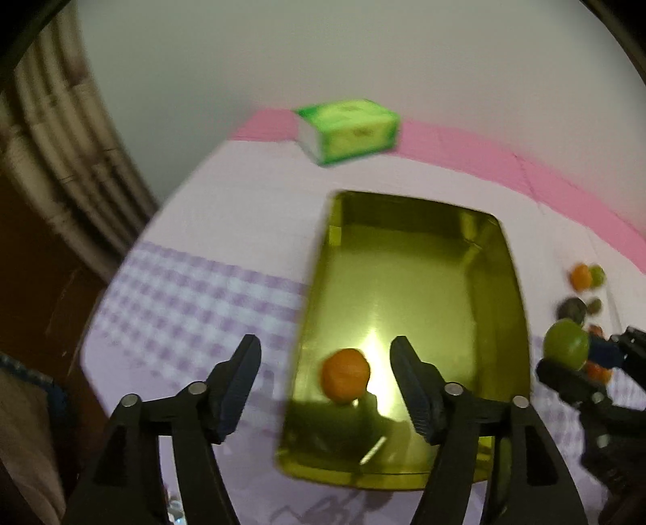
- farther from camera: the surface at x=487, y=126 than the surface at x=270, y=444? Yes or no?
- Yes
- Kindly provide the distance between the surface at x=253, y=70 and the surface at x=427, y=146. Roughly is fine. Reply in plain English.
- It comes to 388 millimeters.
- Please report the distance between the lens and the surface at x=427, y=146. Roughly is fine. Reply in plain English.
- The surface at x=427, y=146 sits about 361 millimeters away.
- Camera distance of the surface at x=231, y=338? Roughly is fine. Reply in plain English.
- Close to 205 millimeters.
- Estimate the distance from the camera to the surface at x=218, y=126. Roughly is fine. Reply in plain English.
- 525 millimeters from the camera.
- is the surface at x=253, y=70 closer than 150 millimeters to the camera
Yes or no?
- No
